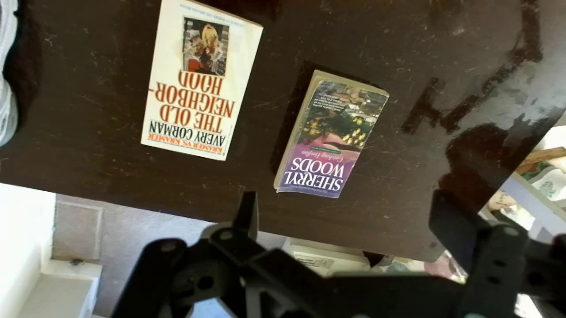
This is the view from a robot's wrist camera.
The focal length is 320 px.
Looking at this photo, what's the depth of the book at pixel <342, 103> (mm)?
401 millimetres
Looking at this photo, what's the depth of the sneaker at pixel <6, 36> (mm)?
320 millimetres
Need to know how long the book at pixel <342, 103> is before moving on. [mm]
168 millimetres
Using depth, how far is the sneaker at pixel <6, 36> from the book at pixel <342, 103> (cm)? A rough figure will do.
36 centimetres
